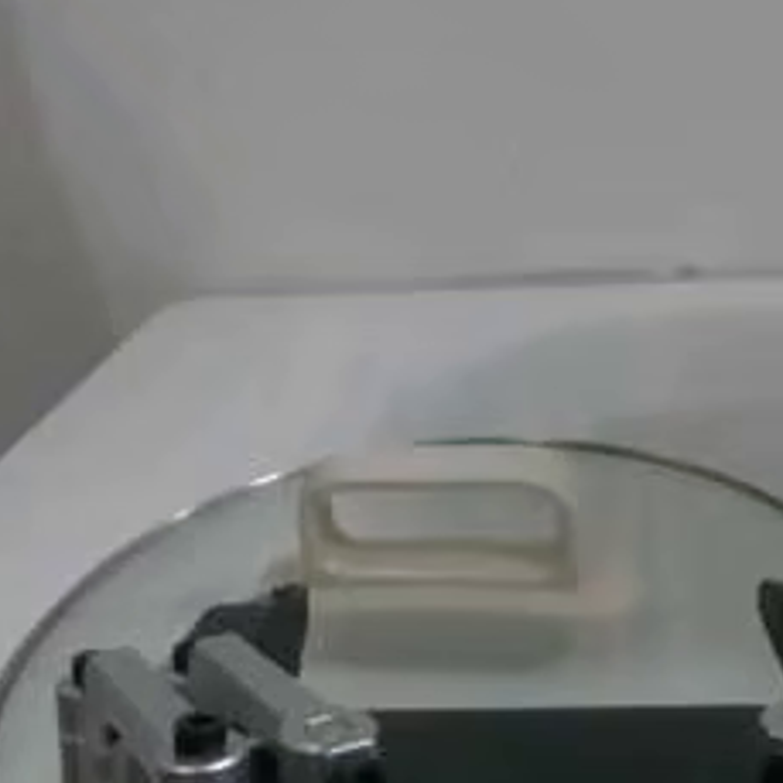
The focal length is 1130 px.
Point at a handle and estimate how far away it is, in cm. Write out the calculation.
Pixel: (449, 490)
Endpoints: (302, 514), (572, 519)
Size in the image = √((572 - 302)² + (519 - 514)²) = 270 px
True size ≈ 8.4 cm
Distance = focal length × true size / size in the image = 1130 × 8.4 / 270 = 35.2 cm
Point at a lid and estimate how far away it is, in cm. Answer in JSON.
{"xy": [641, 637], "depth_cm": 36.1}
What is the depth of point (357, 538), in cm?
34.9
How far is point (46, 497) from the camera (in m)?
0.49
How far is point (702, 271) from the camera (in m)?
0.70
